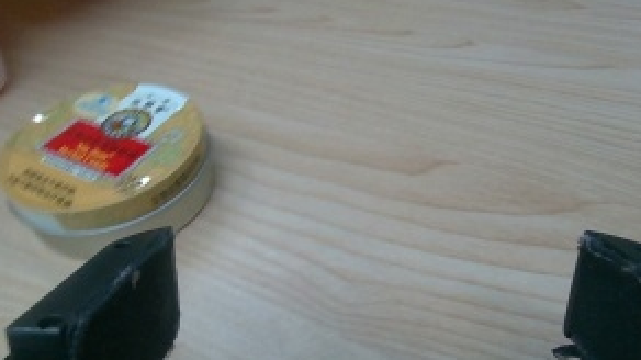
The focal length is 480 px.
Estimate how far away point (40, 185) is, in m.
0.151
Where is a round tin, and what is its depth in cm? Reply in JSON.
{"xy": [106, 161], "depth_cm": 15.6}
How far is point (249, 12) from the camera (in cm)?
28.4
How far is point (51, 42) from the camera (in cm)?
27.1
